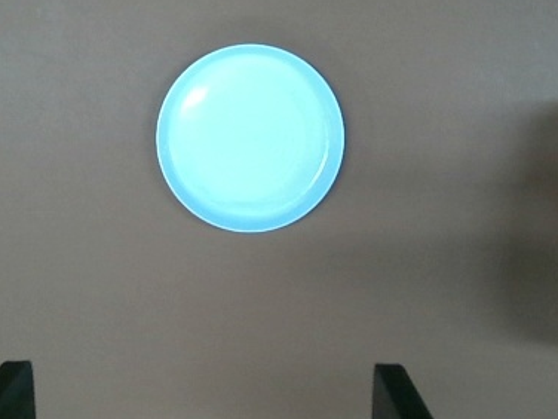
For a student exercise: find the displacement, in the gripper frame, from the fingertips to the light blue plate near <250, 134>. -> Right by 2.1 centimeters, up by 7.0 centimeters, forward by 42.8 centimeters.
